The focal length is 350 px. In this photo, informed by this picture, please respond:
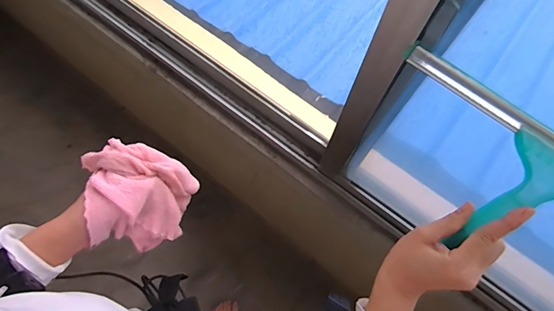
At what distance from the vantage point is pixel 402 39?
1.117 ft

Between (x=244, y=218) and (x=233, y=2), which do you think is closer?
(x=244, y=218)

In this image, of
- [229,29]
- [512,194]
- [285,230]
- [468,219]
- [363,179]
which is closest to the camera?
[512,194]

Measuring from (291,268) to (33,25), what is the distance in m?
1.602

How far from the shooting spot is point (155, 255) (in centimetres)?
153.1

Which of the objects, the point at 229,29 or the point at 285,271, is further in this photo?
the point at 229,29

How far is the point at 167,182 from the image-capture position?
47.6 cm

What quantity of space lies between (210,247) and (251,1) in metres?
1.185

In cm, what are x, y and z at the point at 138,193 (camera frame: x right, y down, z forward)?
(-17.6, 4.8, 44.5)

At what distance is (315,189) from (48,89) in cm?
152.4

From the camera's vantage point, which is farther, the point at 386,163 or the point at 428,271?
the point at 386,163

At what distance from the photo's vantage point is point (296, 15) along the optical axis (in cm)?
172.5

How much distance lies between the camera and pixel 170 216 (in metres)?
0.481

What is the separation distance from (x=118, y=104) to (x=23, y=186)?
52.4cm

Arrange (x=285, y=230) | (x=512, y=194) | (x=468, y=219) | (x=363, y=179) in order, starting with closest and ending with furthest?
(x=512, y=194)
(x=468, y=219)
(x=363, y=179)
(x=285, y=230)

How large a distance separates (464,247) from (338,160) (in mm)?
319

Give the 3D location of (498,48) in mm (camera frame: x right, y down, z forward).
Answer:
(244, -117, 386)

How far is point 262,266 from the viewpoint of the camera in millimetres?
1480

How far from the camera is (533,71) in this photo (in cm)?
37.2

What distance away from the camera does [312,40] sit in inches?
65.05

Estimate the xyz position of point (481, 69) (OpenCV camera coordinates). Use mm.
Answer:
(214, -90, 368)

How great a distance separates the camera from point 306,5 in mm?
1749

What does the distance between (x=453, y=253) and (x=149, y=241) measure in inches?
14.81
